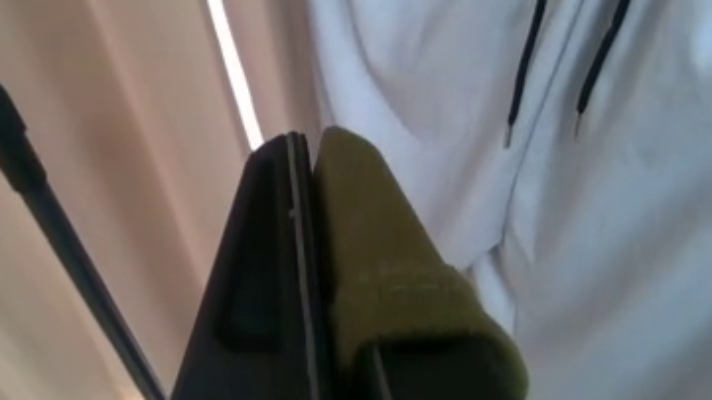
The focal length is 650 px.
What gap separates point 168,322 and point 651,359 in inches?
25.78

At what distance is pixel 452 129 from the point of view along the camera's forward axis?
51.5 centimetres

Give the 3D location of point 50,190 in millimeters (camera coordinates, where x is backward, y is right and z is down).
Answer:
(-466, -232, -8)

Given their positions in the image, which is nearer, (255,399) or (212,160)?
(255,399)

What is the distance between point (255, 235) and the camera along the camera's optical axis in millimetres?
108

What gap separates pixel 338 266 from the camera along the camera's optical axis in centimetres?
10.1

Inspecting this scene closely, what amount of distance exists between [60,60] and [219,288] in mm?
600

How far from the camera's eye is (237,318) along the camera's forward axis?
3.61 inches

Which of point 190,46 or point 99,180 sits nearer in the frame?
point 190,46

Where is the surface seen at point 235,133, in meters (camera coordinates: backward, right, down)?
(-0.665, -0.127, -0.070)

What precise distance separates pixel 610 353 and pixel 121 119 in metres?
0.525

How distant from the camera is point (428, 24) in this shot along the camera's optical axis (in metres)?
0.478

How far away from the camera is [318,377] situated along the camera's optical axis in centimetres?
8.3

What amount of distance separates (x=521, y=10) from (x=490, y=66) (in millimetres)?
53

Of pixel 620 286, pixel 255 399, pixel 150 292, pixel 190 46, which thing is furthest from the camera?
pixel 150 292

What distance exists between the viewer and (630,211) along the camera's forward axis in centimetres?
40.7

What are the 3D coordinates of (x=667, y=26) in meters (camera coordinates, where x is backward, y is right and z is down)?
(-0.318, 0.141, -0.080)

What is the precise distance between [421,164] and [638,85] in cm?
24.8

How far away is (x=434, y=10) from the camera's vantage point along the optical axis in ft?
1.528

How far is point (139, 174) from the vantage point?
0.752 meters

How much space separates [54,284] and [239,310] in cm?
85.1

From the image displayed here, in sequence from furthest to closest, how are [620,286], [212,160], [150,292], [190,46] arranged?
[150,292] → [212,160] → [190,46] → [620,286]

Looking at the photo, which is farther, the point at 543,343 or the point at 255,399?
the point at 543,343
